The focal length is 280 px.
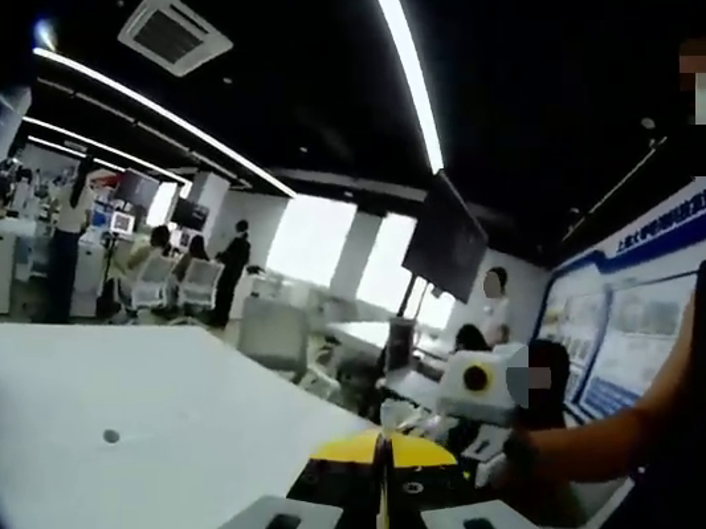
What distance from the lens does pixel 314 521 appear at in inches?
1.71

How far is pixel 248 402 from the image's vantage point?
0.702 meters

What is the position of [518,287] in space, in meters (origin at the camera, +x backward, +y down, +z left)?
(-4.032, 0.307, -2.706)

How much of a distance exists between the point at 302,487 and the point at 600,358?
2.541 m

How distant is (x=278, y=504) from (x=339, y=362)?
240.4cm

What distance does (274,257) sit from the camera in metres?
5.671

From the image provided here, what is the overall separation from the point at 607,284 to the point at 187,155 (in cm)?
669.1

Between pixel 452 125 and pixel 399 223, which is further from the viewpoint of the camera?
pixel 399 223

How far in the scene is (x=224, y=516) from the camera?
0.911 ft

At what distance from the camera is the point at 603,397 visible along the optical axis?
3.983 feet

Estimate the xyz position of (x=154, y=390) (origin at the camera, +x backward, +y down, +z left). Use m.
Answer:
(-0.543, 0.298, 0.535)

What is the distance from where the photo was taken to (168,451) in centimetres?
37.0

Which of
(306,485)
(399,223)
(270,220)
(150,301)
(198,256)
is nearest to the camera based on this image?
(306,485)

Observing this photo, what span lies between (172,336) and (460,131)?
2.806m

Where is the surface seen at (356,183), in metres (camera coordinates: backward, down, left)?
(-4.471, -1.325, -0.044)

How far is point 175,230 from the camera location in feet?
10.130

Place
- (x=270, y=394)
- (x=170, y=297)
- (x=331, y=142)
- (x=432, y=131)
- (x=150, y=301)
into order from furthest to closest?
(x=331, y=142)
(x=170, y=297)
(x=150, y=301)
(x=432, y=131)
(x=270, y=394)

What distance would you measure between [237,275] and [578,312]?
4.140 m

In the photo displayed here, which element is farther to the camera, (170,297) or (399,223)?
(399,223)

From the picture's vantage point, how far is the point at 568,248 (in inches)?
129.59

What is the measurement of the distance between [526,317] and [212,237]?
6.718m

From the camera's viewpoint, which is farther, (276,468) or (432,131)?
(432,131)

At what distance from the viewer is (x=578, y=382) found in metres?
1.702
